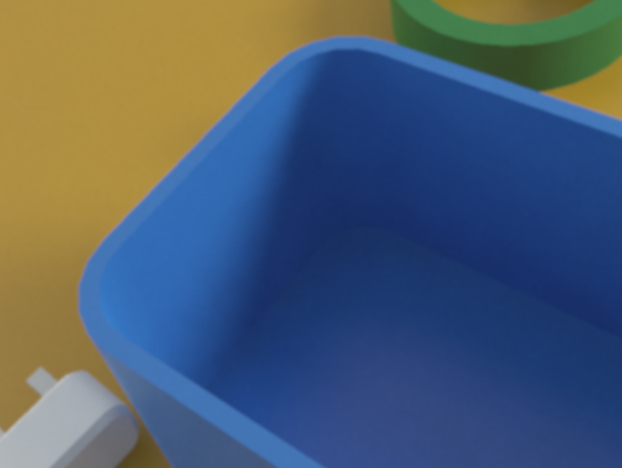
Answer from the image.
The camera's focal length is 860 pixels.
What depth does the camera see the point at (24, 437) at (cm)?
24.5 cm.
What distance separates the point at (566, 352) from the camera (cm)?
26.6 cm.
Need depth of the bin at pixel (466, 334) from the camera. [cm]
27.3 cm.
Please report how much more distance separates the camera from the point at (481, 62) than from the point at (315, 161). [cm]
5.7 cm.
